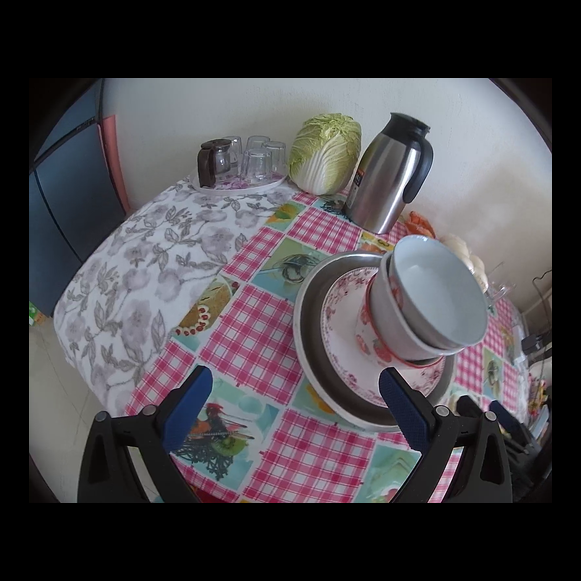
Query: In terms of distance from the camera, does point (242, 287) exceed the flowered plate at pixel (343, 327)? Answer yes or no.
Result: yes
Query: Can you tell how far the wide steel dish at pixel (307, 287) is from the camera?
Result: 21.9 centimetres
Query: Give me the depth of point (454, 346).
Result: 10.9 centimetres
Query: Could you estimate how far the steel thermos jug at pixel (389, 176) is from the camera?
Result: 28.5 centimetres
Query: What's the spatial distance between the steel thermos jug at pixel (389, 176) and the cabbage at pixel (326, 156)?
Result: 12.7 centimetres
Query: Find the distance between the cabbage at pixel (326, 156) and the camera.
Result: 31.1 centimetres
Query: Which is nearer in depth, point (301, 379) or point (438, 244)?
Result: point (438, 244)
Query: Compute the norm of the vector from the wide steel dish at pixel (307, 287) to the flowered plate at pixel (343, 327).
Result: 6.4 centimetres
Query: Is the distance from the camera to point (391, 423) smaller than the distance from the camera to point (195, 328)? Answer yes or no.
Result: yes
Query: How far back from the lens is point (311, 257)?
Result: 32.2 centimetres
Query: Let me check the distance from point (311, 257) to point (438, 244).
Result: 20.3 centimetres
